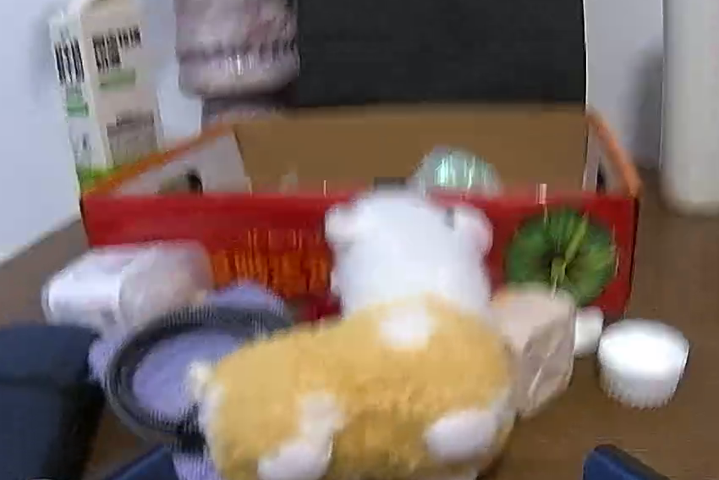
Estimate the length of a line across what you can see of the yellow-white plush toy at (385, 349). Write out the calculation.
Physical size ≈ 10.2 cm
Opposite edges: (193, 381), (497, 331)
Size in pixels = √((497 - 193)² + (381 - 331)²) = 308 px
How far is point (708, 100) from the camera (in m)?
0.425
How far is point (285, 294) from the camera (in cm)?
35.0
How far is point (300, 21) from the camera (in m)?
0.524
